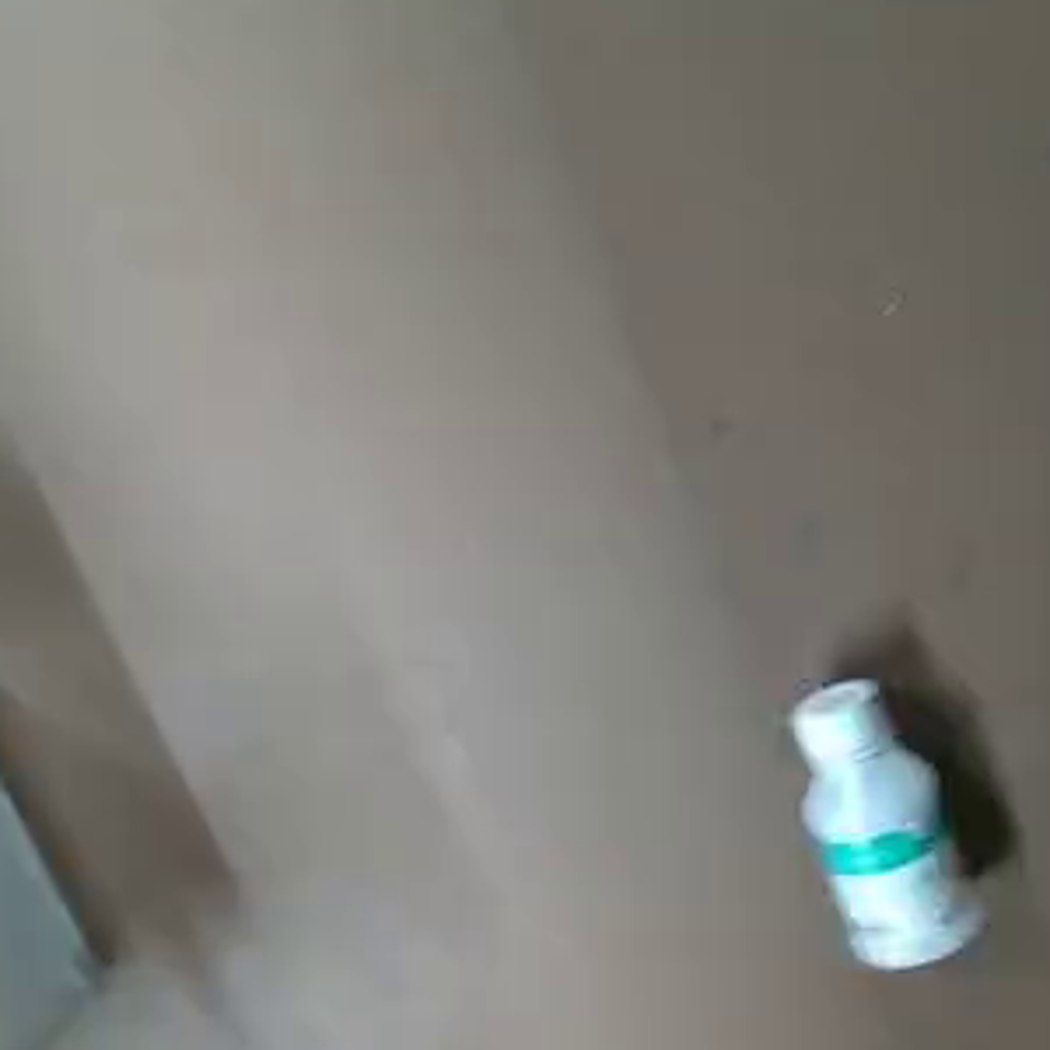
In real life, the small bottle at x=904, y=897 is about 102 millimeters long.
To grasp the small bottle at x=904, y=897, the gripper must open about 44 millimeters.
